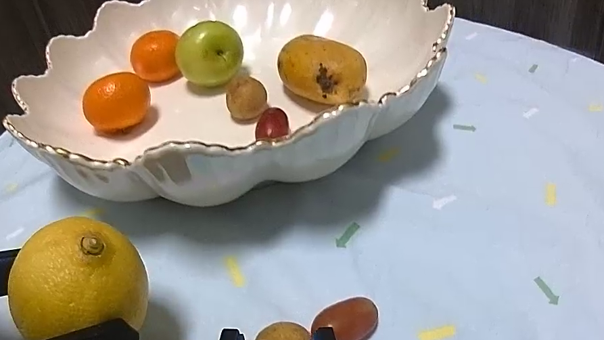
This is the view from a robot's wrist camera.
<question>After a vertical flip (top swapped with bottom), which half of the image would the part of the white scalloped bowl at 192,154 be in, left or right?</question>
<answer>left</answer>
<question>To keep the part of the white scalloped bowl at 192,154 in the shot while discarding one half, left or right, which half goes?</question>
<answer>right</answer>
